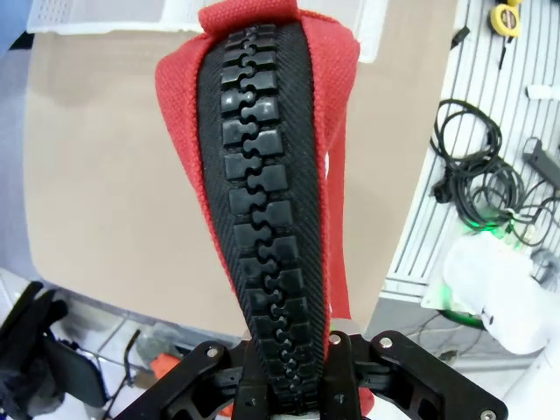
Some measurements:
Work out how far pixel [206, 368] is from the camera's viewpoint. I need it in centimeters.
Approx. 9.6 cm.
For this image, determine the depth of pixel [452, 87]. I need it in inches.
Approx. 18.4 in.
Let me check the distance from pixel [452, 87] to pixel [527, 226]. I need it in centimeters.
Approx. 29.9 cm.
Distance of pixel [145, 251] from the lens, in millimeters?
Approx. 435 mm.
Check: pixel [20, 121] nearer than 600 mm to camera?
No.
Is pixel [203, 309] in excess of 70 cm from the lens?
No.
